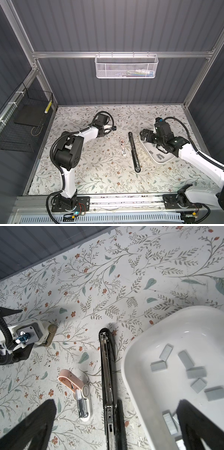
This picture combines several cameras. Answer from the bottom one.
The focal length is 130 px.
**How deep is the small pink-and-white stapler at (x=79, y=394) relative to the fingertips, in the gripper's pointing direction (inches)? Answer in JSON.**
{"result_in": 4.9}

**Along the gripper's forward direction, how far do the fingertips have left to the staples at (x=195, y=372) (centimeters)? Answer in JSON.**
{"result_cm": 9.6}

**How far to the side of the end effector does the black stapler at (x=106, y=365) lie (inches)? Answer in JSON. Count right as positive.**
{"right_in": -0.7}

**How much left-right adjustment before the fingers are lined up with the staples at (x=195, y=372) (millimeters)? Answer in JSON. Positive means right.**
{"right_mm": 133}

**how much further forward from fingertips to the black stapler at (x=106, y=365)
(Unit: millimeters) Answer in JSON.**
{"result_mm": 137}

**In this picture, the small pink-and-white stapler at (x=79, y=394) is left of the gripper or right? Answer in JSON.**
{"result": "left"}

